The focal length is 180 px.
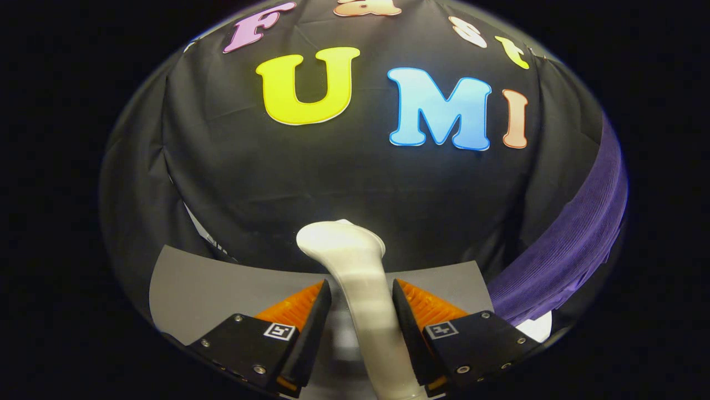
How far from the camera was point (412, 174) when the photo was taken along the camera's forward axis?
0.618m

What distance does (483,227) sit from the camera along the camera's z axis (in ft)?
2.566

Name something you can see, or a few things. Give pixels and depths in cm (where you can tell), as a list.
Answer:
- black booth wall (344, 183): 62.8 cm
- white garment steamer (360, 278): 14.2 cm
- grey table (204, 288)

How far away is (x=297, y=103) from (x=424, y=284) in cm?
58.6

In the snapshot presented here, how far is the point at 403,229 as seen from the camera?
0.771m

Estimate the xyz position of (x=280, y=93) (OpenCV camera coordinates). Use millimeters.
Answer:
(-236, -386, 400)

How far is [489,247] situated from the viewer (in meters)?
0.825

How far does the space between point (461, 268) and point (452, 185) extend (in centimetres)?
53.2

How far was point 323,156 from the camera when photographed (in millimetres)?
558

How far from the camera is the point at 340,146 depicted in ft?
1.793

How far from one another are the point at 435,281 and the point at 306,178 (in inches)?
21.03

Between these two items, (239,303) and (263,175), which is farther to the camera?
(263,175)

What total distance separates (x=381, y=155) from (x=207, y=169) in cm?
63.4

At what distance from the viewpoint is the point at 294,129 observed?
0.484m

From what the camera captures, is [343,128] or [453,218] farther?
[453,218]

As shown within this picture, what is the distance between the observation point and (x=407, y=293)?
0.125 metres

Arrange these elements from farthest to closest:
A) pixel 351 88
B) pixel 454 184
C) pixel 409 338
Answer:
1. pixel 454 184
2. pixel 351 88
3. pixel 409 338

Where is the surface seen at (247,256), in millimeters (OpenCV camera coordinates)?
(-584, 295, 779)
